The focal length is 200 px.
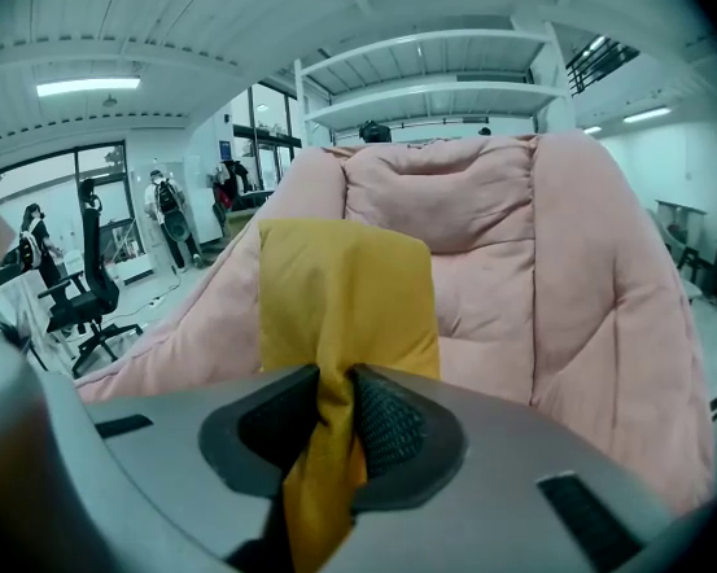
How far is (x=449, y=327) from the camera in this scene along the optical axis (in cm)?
30.2

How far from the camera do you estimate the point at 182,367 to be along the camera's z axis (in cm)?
18.6

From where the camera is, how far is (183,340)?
0.201 meters

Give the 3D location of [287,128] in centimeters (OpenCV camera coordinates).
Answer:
(-208.7, -474.8, 462.1)

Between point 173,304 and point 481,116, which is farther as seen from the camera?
point 173,304

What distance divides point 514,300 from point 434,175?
0.789 ft

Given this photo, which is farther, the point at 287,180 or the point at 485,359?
the point at 287,180

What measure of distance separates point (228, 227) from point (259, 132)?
329.1cm

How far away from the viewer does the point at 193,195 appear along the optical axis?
108.01 inches

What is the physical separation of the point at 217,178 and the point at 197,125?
1.224 metres

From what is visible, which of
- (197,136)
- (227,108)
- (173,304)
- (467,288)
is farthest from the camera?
(227,108)

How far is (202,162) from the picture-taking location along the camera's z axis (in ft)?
9.412

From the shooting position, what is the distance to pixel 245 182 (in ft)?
11.941

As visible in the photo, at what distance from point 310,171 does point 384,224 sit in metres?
0.199

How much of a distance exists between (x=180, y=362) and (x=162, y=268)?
384.2 cm

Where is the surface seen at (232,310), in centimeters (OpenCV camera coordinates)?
(-17.8, 3.7, 24.8)

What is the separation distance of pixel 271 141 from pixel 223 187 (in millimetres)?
2308

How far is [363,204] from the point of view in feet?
1.176

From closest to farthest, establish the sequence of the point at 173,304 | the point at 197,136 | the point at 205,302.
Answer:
the point at 205,302
the point at 173,304
the point at 197,136

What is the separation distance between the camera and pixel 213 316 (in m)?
0.232

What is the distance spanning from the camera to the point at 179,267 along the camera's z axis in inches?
88.37

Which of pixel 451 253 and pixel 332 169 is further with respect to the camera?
pixel 332 169

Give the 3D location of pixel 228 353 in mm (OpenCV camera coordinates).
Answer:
(-171, 93, 226)
